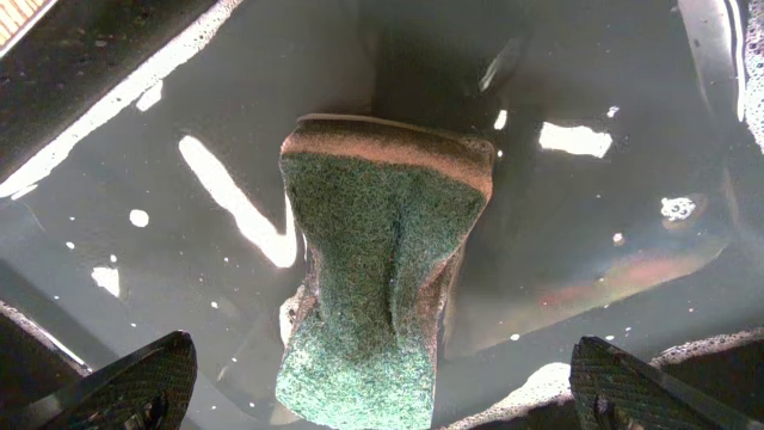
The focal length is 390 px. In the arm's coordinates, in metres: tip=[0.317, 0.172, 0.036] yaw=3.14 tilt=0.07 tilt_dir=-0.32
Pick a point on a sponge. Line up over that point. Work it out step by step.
Sponge: pixel (382, 252)
Where the gripper would land: (382, 330)
Error right in the image ~ 0.000 m
Error up in the image ~ 0.022 m
Image right, in the arm's axes = (cos(yaw), sin(yaw)) = (cos(3.14), sin(3.14)) = (-1.000, 0.002)
Image up, in the arm's axes = (-sin(yaw), cos(yaw)) = (-0.002, -1.000)
Move = error right * image right + error up * image up = 0.000 * (-1.000, 0.002) + 0.022 * (-0.002, -1.000) = (0.000, -0.022) m
Target = tip + move = (0.317, 0.172) + (0.000, -0.022) = (0.317, 0.150) m
Length of the move = sqrt(0.000**2 + (-0.022)**2) = 0.022 m
Lined up before the move (within 0.02 m)? 0.022 >= 0.02, so no
